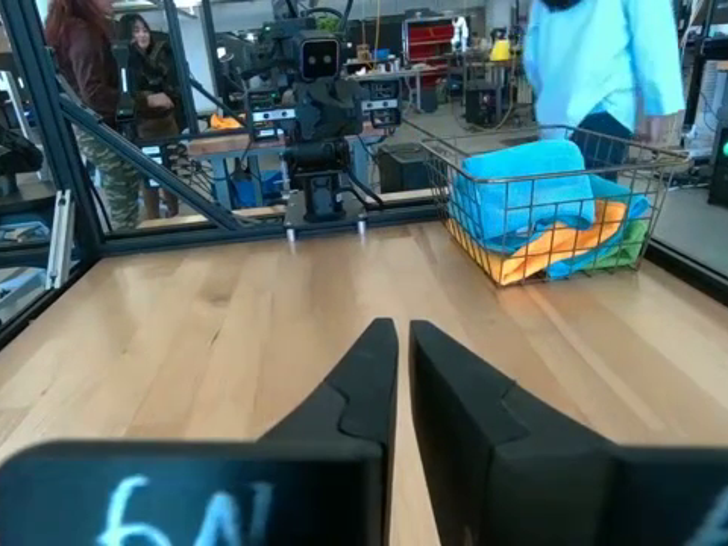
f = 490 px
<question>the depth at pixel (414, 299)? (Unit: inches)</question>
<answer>21.2 in</answer>
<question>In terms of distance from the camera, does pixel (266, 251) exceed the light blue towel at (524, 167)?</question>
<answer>yes</answer>
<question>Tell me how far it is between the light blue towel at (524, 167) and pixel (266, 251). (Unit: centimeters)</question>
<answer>37.7 cm</answer>
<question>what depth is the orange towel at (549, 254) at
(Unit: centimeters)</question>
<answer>54.4 cm</answer>
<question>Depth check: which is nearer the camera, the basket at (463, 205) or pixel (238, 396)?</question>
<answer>pixel (238, 396)</answer>
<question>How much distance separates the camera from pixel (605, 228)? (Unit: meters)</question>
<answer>0.540 m</answer>
